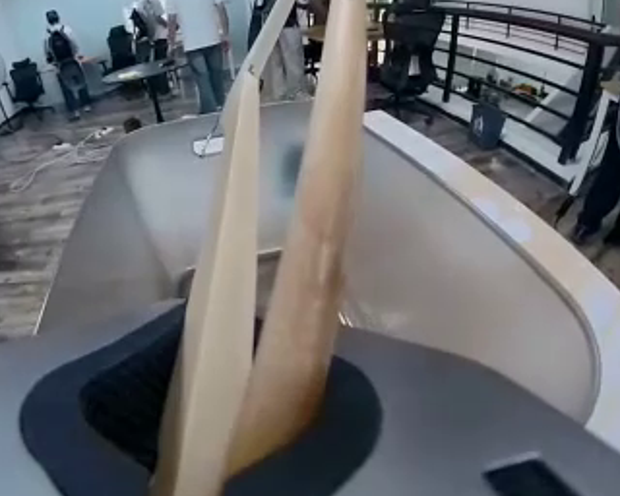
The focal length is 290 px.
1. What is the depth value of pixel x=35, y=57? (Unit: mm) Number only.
3190
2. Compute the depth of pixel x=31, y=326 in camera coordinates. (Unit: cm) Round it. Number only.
114
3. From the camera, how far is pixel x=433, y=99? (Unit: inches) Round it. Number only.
118
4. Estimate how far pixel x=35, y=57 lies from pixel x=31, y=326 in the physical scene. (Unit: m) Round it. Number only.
5.98
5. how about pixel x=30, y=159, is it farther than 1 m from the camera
Yes
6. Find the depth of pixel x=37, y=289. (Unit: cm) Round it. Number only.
129
